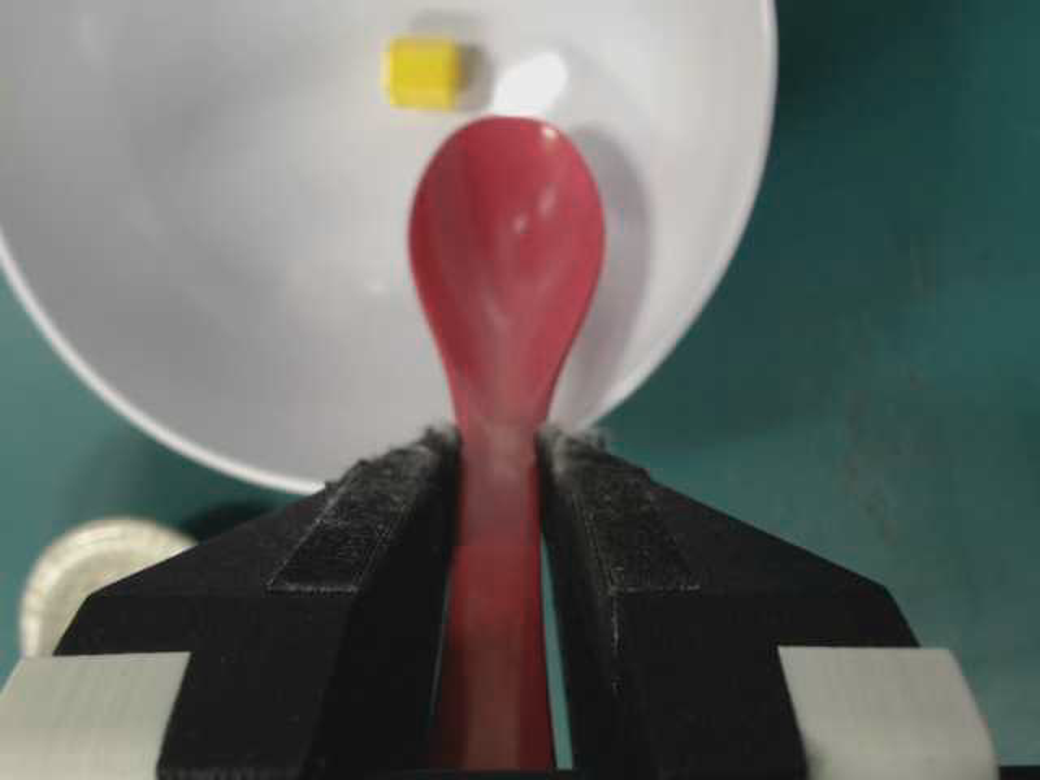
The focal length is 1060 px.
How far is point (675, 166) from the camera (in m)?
0.21
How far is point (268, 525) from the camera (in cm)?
11.0
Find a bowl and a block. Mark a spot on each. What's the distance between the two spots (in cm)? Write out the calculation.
Bowl: at (212, 246), depth ≈ 22.5 cm
Block: at (421, 72), depth ≈ 21.7 cm
Gap in the image plane ≈ 5.7 cm
Depth gap = 22.5 − 21.7 = 0.8 cm
Distance = √(gap in the image plane² + depth gap²) = √(5.7² + 0.8²) = 5.8 cm
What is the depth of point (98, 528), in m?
0.26
